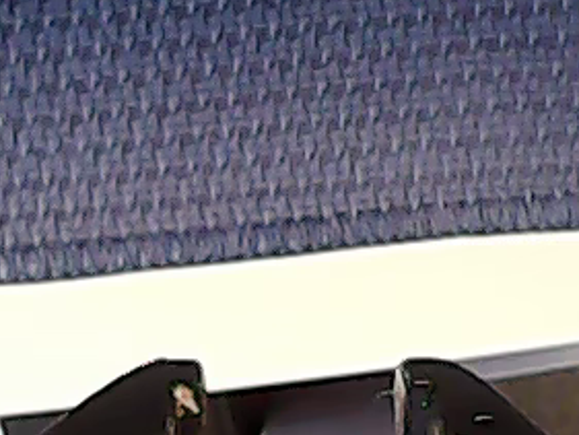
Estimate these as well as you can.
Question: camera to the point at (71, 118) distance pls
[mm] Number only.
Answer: 336

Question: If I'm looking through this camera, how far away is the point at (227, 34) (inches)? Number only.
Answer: 13.1

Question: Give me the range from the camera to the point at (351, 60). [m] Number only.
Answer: 0.334

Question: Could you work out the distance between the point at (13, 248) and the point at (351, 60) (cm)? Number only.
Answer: 9.7

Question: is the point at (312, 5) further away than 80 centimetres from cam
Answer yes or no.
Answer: No

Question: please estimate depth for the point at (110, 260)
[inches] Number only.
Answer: 13.5

